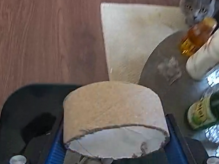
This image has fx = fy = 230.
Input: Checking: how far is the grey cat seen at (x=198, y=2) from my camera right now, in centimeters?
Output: It's about 59.7 centimeters away.
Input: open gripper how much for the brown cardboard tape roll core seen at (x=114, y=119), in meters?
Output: The brown cardboard tape roll core seen at (x=114, y=119): about 0.046 meters.
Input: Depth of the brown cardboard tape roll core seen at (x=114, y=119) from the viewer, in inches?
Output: 3.4 inches, roughly.
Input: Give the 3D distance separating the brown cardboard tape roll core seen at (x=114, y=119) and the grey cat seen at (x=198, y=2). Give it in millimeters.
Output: Roughly 595 millimeters.
